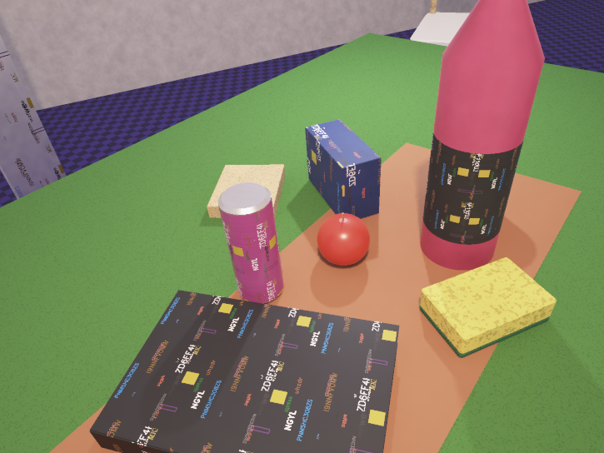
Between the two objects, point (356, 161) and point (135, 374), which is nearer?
point (135, 374)

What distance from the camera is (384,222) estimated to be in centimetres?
61.3

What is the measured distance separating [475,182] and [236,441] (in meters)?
0.327

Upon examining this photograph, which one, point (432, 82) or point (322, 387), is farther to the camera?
point (432, 82)

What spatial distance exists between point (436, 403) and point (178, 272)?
1.088 feet

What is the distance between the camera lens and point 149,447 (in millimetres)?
368

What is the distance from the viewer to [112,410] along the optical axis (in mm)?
395

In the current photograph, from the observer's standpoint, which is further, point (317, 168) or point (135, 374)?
point (317, 168)

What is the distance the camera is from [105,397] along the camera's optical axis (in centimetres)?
43.9

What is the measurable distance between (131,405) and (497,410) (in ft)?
1.051

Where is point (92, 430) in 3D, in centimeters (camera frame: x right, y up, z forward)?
(-17.5, -17.1, 38.2)

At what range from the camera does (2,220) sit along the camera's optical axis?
2.247ft

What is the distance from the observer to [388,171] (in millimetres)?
711

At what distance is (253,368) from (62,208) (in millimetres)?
455

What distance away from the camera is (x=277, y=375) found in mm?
410

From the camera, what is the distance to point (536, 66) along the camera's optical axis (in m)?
0.395

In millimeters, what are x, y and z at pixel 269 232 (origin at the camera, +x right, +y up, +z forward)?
(-33, -6, 461)
